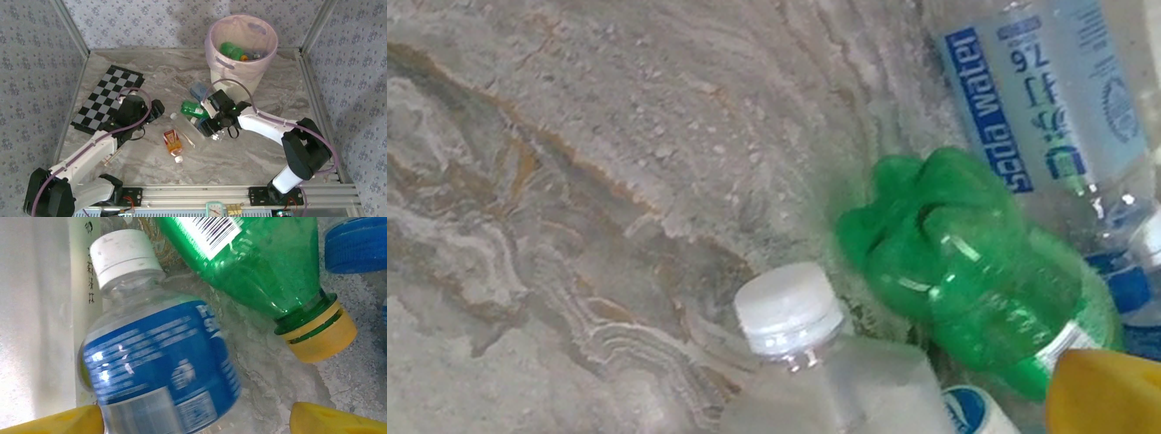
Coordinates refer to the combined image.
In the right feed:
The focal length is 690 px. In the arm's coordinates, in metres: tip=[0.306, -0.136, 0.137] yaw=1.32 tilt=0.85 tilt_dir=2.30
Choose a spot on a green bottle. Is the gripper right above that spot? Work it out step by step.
Green bottle: at (970, 265)
Going straight down, the gripper lands at: (471, 341)
Offset right in the image ≈ 0.144 m
Offset up in the image ≈ 0.022 m
Image right, in the arm's axes = (cos(yaw), sin(yaw)) = (cos(1.32), sin(1.32)) = (0.248, 0.969)
Image up, in the arm's axes = (-sin(yaw), cos(yaw)) = (-0.969, 0.248)
Move = offset right · image right + offset up · image up = 0.144 · (0.248, 0.969) + 0.022 · (-0.969, 0.248) = (0.014, 0.145) m
Target = tip + move = (0.306, -0.136) + (0.014, 0.145) = (0.320, 0.009) m
Distance to move = √(0.014² + 0.145²) = 0.146 m
Lined up (within 0.02 m)? 0.146 ≥ 0.02, so no
